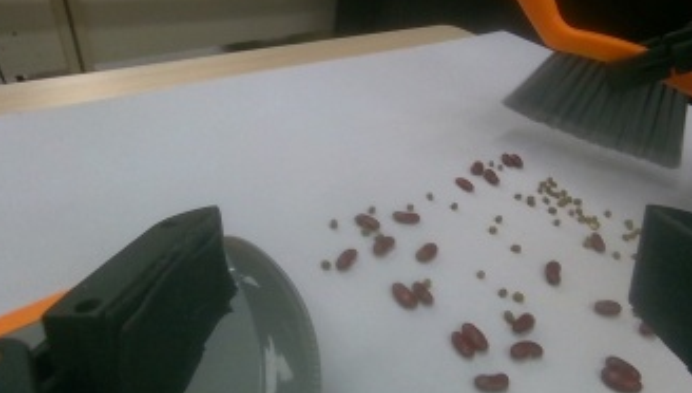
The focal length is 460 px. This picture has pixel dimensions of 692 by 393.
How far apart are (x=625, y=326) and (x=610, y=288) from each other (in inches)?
1.08

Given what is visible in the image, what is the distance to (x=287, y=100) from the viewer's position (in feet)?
1.319

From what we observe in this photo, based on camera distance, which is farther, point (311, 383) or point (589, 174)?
point (589, 174)

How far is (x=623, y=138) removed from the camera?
12.64 inches

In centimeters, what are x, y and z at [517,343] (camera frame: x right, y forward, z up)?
(8.3, 21.3, -7.1)

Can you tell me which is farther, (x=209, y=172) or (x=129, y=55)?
(x=129, y=55)

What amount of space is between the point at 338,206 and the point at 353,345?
0.103m

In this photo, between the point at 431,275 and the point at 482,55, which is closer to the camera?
the point at 431,275

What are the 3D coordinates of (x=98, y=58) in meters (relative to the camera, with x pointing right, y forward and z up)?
(-0.714, 1.386, 0.401)

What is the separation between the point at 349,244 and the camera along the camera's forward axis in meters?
0.264

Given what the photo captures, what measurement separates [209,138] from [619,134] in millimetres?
300

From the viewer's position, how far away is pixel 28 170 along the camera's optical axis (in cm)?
28.9

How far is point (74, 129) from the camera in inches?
12.97

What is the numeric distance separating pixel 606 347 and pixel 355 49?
0.456 meters

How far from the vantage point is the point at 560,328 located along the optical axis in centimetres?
22.7

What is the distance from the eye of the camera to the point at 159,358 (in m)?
0.069

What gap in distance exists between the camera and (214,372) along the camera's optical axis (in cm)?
18.9
